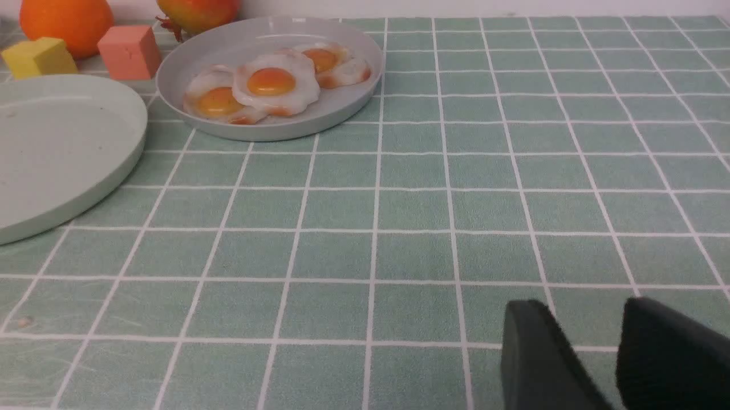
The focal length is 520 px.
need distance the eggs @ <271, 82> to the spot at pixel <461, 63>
Measured point to point, the eggs @ <271, 82> and the spot at pixel <461, 63> are 0.17m apart.
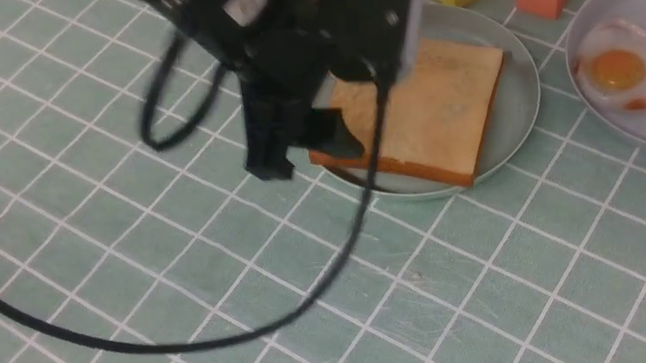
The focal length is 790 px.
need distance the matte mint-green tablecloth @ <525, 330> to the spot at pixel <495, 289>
Measured point to point, the matte mint-green tablecloth @ <525, 330> and the spot at pixel <495, 289> are 0.03m apart.
